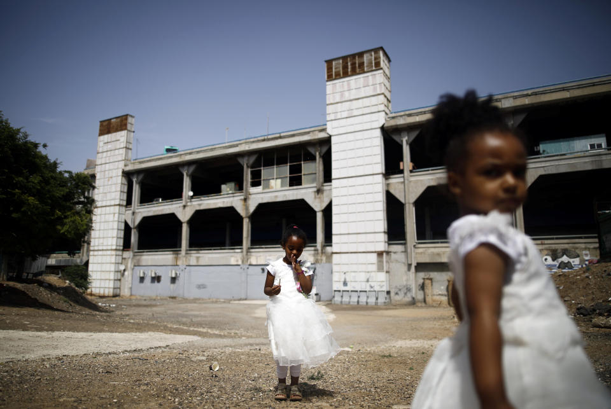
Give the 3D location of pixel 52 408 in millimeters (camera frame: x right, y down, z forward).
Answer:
(-2250, 1811, 3559)

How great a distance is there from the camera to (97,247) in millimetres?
32094

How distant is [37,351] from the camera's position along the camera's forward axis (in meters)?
6.34

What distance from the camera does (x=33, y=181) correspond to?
562 inches

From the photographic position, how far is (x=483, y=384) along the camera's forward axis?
1.04m

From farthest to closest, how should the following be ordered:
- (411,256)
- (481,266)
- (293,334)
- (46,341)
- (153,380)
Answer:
(411,256) → (46,341) → (153,380) → (293,334) → (481,266)

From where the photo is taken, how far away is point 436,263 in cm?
2127

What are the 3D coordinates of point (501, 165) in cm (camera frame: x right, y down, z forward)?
(61, -12, 125)

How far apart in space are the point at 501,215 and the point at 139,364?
5781mm

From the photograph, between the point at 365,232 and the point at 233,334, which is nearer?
the point at 233,334

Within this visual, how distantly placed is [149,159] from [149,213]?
4347 mm

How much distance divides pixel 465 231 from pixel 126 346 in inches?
300

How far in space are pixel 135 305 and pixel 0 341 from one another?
16.3 m

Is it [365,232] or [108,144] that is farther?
[108,144]

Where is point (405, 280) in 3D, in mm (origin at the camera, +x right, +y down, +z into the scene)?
(5426, 4100, 21656)

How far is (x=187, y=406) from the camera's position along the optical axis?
3.79 m

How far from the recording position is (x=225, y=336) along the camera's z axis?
10.2 m

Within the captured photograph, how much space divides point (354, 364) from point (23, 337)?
6302mm

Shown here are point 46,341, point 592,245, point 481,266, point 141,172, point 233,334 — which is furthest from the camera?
point 141,172

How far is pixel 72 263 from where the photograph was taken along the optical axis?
35406 millimetres

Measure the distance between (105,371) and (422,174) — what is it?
64.4ft

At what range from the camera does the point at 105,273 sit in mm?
31078

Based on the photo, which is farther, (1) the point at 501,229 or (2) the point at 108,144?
(2) the point at 108,144
